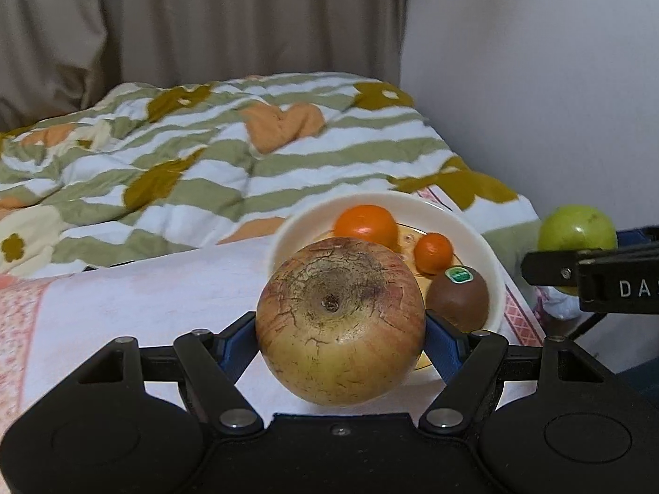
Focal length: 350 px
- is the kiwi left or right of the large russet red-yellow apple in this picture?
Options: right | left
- right
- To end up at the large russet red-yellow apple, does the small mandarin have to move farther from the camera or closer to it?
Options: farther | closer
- closer
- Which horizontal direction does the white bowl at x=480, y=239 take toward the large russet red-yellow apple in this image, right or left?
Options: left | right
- left
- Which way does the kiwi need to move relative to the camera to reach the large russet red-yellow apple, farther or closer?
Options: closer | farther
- closer
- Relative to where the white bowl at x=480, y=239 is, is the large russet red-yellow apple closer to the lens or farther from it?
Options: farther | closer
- closer
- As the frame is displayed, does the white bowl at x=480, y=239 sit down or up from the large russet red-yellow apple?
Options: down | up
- up
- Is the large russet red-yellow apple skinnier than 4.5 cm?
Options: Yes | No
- No
